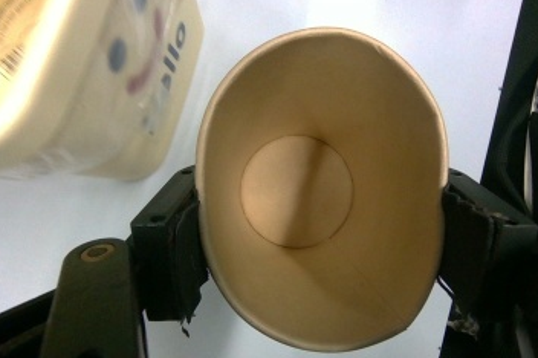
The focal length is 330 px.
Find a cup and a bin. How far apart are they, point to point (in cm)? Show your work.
Cup: pixel (321, 198), depth ~ 15.4 cm
Bin: pixel (60, 75), depth ~ 10.4 cm
Gap in the image plane ~ 9.8 cm
Depth gap = 15.4 - 10.4 = 5.0 cm
Distance = sqrt(gap in the image plane**2 + depth gap**2) = sqrt(9.8**2 + 5.0**2) = 11.0 cm
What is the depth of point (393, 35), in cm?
25.8
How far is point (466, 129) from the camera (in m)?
0.25
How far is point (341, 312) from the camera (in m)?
0.09
